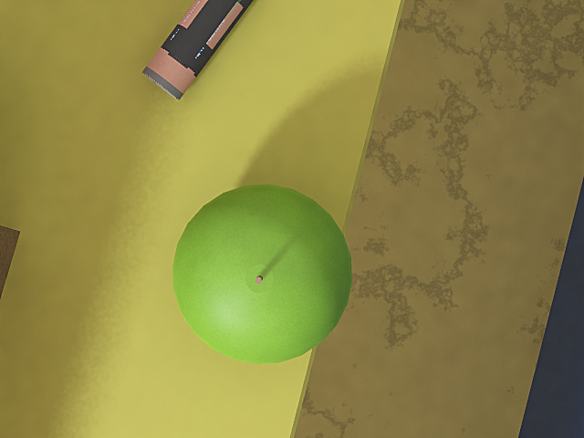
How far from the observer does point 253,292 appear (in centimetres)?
31.9

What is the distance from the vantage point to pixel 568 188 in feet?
3.703

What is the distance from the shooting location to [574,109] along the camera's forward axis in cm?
113.0

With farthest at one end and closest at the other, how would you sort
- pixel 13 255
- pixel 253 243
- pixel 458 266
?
pixel 458 266, pixel 13 255, pixel 253 243

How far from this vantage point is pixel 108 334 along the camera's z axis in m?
0.389

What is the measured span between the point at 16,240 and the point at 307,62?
16.1 cm

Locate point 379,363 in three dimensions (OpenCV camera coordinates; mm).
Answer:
(119, 198, 1127)

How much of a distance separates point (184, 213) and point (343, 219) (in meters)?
0.075

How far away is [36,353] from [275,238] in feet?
0.471

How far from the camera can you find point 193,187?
1.278 ft

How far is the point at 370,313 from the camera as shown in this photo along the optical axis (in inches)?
44.39

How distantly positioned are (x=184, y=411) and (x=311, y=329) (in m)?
0.095

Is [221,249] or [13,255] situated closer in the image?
[221,249]

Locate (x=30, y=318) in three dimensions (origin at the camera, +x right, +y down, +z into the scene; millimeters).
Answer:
(-123, 47, 389)

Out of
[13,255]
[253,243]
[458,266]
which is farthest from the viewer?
[458,266]

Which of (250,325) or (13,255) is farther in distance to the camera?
(13,255)

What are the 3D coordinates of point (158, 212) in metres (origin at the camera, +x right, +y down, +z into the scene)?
(-0.063, -0.003, 0.389)

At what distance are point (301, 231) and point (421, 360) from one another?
0.841 m

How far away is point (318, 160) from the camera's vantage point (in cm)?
39.0

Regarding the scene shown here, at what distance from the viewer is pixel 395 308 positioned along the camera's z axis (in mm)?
1128

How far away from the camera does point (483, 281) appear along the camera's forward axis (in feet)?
3.700
